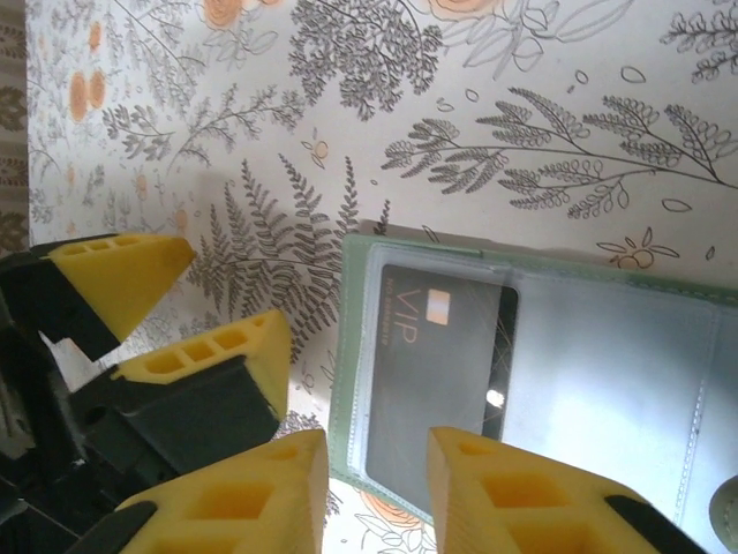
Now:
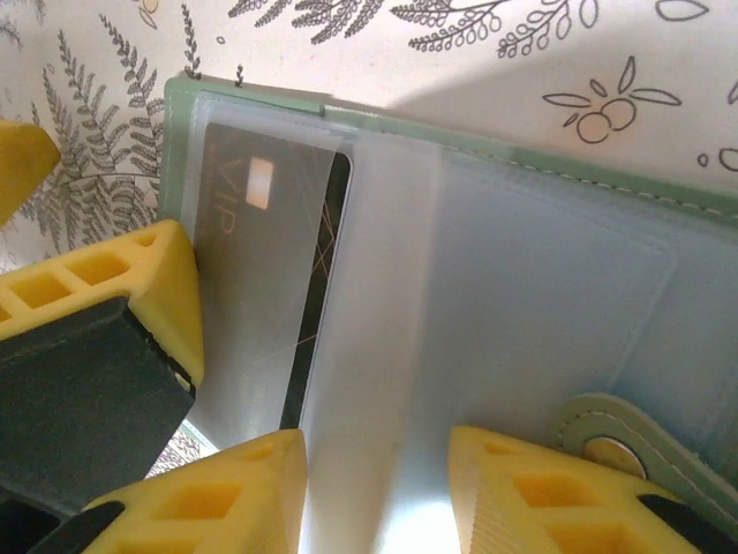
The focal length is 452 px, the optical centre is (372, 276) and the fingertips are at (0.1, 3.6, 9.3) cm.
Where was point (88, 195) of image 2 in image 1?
[252, 272]
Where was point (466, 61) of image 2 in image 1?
[547, 217]
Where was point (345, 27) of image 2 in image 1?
[466, 186]
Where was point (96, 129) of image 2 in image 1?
[265, 228]
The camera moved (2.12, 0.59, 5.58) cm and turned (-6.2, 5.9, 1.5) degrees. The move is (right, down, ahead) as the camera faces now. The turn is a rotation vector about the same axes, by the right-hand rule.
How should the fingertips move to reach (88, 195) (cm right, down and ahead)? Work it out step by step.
Same point in image 1: (252, 272)
Lens distortion: small
Without the rotation = (252, 272) rotated by (6.2, -5.9, -1.5) degrees = (199, 226)
Shift in x = 199 - 88 = 111 px
Pixels from centre = 199 - 372 = -173 px
Depth = (focal length * move right - pixels from centre * move ahead) / shift = (452 * 2.12 - (-173) * 5.58) / 111 = (958.24 - (-965.34)) / 111 = 1923.58 / 111 = 17.3 cm
Right of the camera = (x - centre x) * depth / focal length = (88 - 372) * 17.3 / 452 = -10.9 cm
Down from the camera = (y - centre y) * depth / focal length = (195 - 276) * 17.3 / 452 = -3.1 cm
From the fingertips = (right, down, depth) - fingertips = (-10.9, -3.1, 17.3) - (0.1, 3.6, 9.3) = (-11.0, -6.7, 8.0) cm
Between the fingers? no
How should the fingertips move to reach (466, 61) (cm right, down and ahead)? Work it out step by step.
Same point in image 1: (547, 217)
Lens distortion: small
Without the rotation = (547, 217) rotated by (6.2, -5.9, -1.5) degrees = (496, 165)
Shift in y = 165 - 61 = 104 px
Pixels from centre = 165 - 276 = -111 px
Depth = (focal length * move down - pixels from centre * move ahead) / shift = (452 * 0.59 - (-111) * 5.58) / 104 = (266.68 - (-619.38)) / 104 = 886.06 / 104 = 8.5 cm
Right of the camera = (x - centre x) * depth / focal length = (466 - 372) * 8.5 / 452 = 1.8 cm
Down from the camera = (y - centre y) * depth / focal length = (61 - 276) * 8.5 / 452 = -4.0 cm
From the fingertips = (right, down, depth) - fingertips = (1.8, -4.0, 8.5) - (0.1, 3.6, 9.3) = (1.7, -7.6, -0.8) cm
Between the fingers? no
